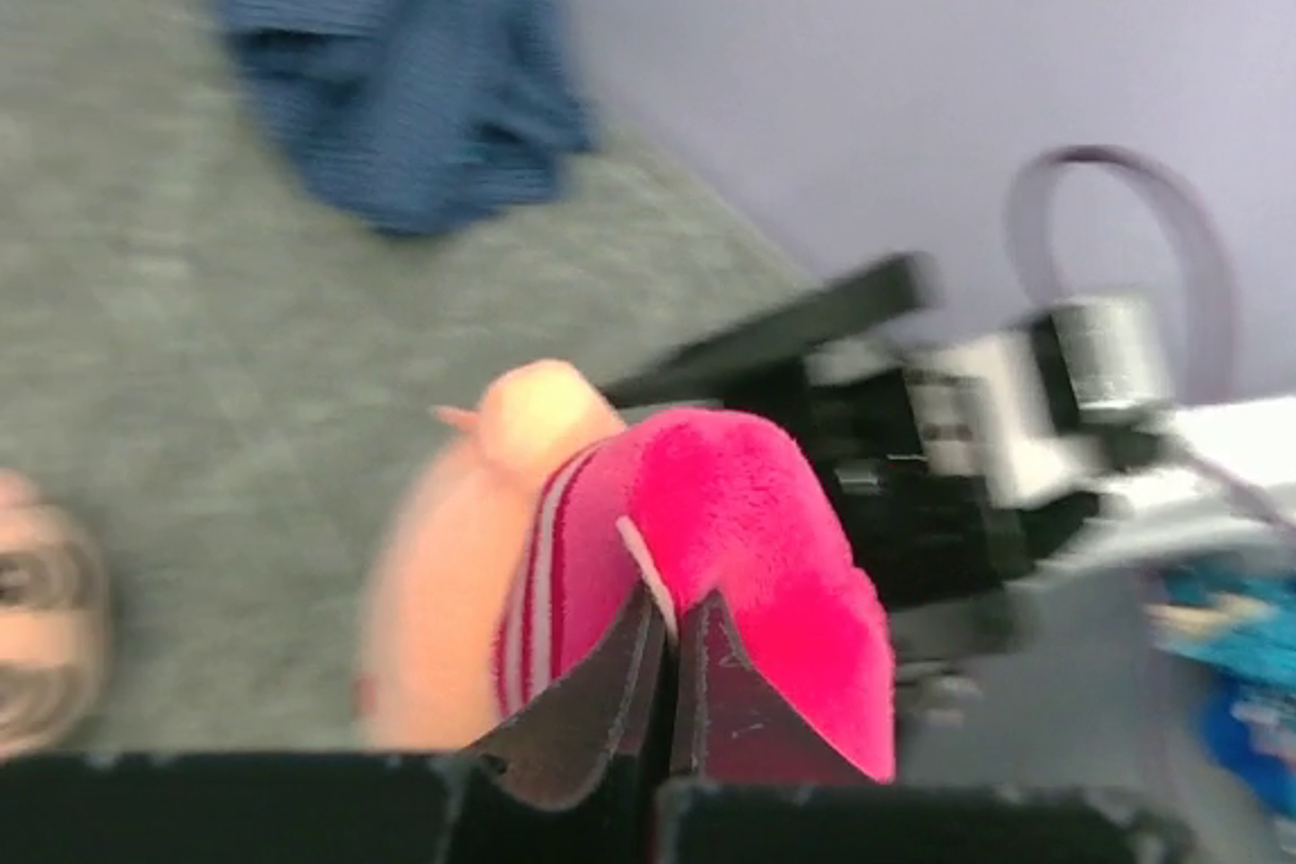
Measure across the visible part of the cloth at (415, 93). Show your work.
Actual span ≈ 23.3 cm
Edge pixels: (249, 93), (573, 93)
Span in pixels = 573 − 249 = 324 px
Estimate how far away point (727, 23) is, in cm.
70.5
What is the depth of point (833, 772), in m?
0.03
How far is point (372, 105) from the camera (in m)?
0.57
